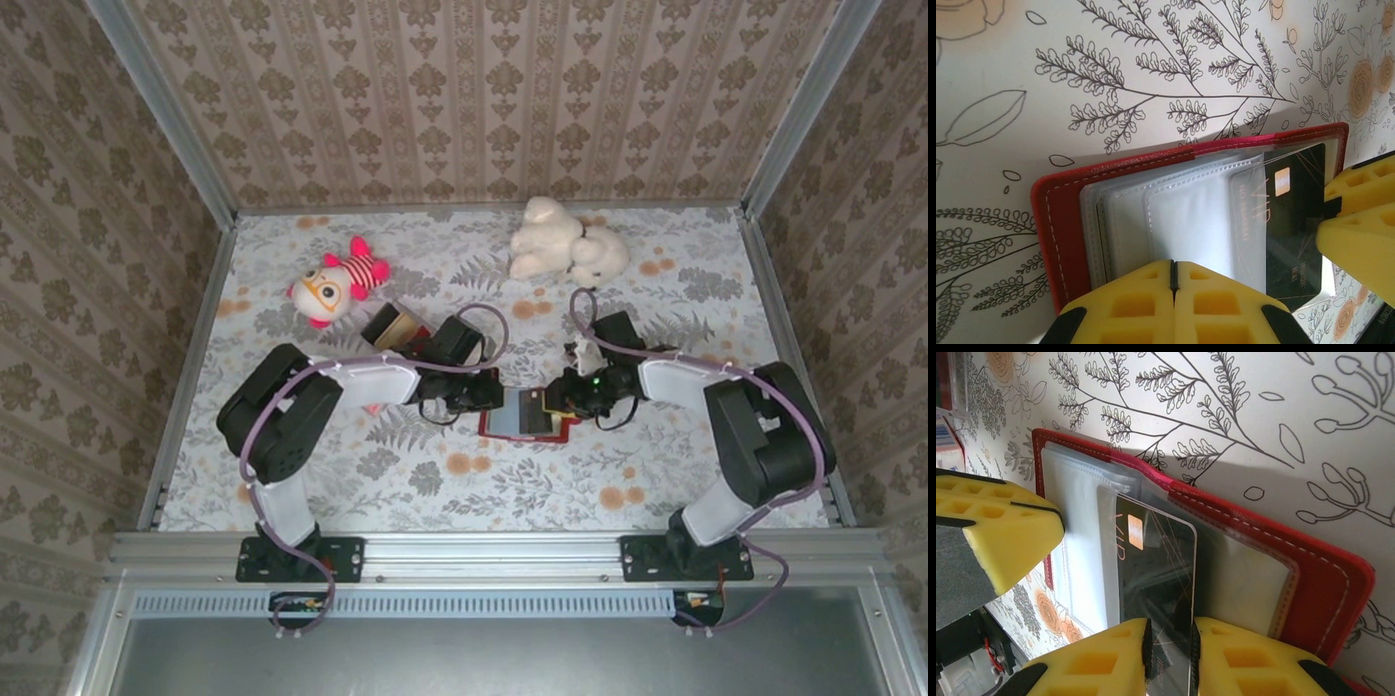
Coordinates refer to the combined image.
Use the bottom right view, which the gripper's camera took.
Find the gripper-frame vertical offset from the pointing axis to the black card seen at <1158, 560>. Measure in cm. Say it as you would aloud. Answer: up: two centimetres
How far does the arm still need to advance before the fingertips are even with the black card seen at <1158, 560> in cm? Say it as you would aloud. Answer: one centimetre
